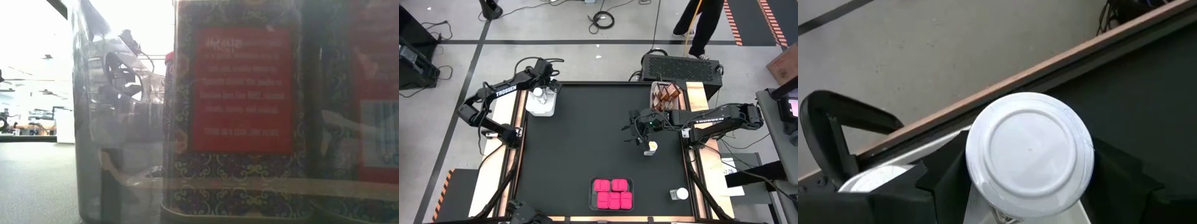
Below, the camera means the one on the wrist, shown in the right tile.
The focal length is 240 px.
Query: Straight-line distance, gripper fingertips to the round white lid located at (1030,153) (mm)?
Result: 26
